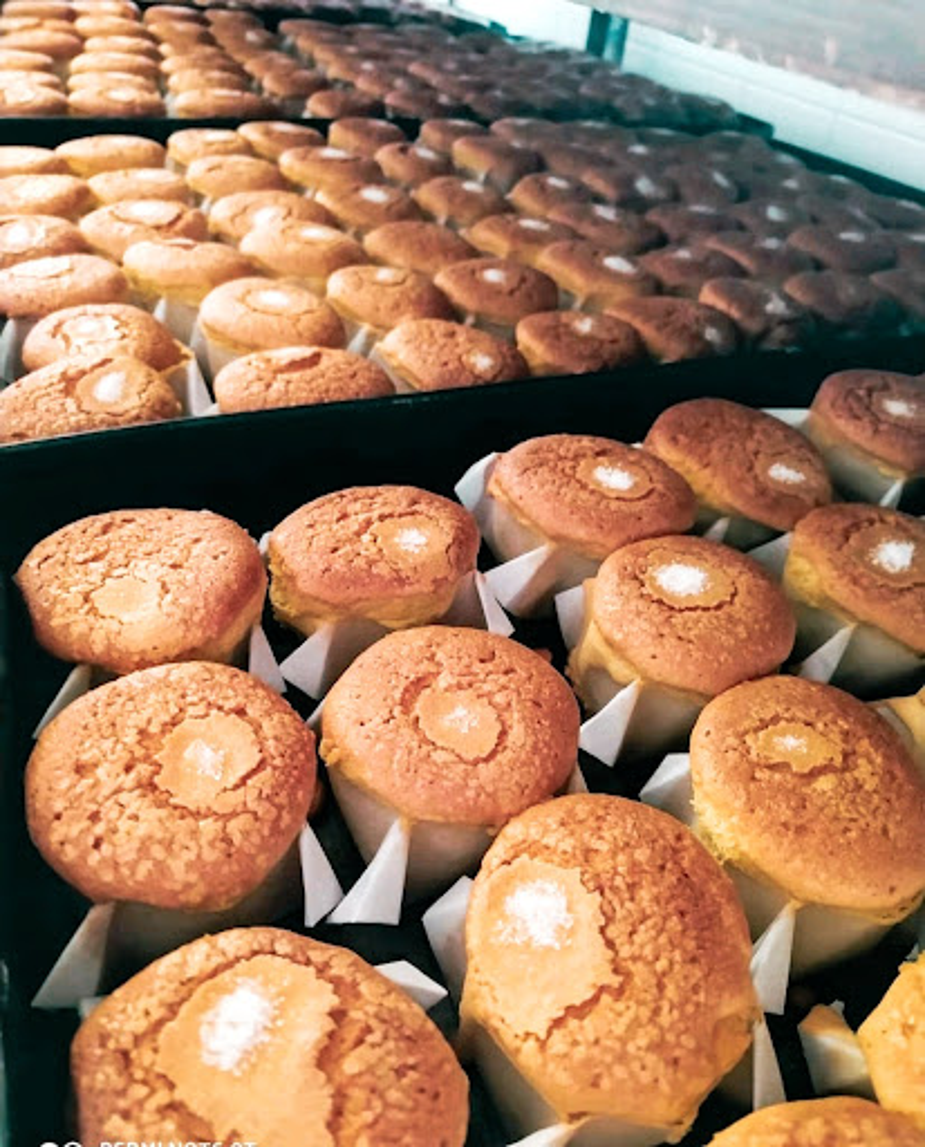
> Actual length of the white icing dot seen at (236, 1027), please. (in mm)
Approx. 18 mm.
> the muffin seen at (583, 957), width
(in mm)
Approx. 71 mm.
> How far away does the paper wrapper seen at (171, 928) sit from the point where this was shot, in mm?
Approx. 338 mm.
> The cupcake seen at (809, 816) — how wide is it in reality, in mm?
Approx. 68 mm.
> Seen from the camera, which is farther off, the white icing dot seen at (236, 1027) or the cupcake seen at (809, 816)?
The cupcake.
